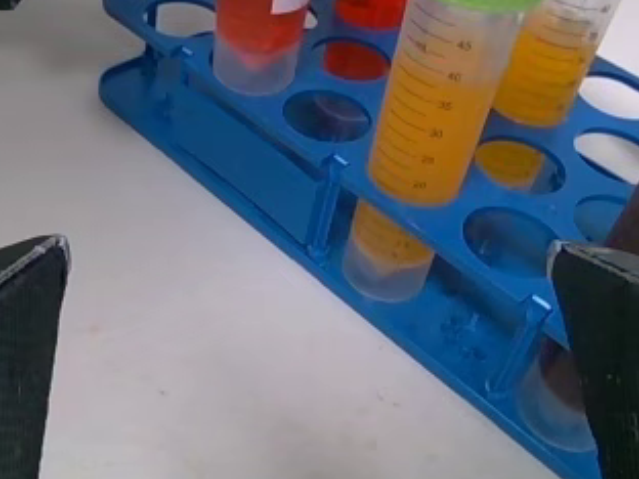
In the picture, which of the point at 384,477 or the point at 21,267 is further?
the point at 384,477

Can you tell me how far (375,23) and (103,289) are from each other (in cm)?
14.2

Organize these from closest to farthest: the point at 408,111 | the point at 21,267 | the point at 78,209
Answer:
the point at 21,267, the point at 408,111, the point at 78,209

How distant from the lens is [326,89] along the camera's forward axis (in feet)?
0.894

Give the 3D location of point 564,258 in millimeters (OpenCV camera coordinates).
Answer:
(30, 2, 105)

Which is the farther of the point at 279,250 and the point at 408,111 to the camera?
the point at 279,250

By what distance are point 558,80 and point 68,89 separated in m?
0.186

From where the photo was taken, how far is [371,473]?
0.227m

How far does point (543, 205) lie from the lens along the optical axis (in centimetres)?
24.6

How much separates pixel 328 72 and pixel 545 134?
0.075 m

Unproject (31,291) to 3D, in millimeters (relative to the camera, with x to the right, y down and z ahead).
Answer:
(-32, 6, 86)

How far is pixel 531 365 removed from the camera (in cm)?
23.1

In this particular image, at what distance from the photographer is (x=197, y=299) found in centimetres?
25.8

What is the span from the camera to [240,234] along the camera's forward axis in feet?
0.925

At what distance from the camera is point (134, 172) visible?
29.3 centimetres

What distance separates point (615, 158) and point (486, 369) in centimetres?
12.0

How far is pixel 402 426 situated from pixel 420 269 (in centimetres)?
4.8

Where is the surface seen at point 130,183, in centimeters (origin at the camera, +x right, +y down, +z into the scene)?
(-6.9, -2.1, 28.9)

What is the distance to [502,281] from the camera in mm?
220

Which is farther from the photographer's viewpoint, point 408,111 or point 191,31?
point 191,31

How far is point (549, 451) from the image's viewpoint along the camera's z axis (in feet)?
0.774

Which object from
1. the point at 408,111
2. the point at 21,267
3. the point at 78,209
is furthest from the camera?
the point at 78,209

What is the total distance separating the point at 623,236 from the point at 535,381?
2.05 inches
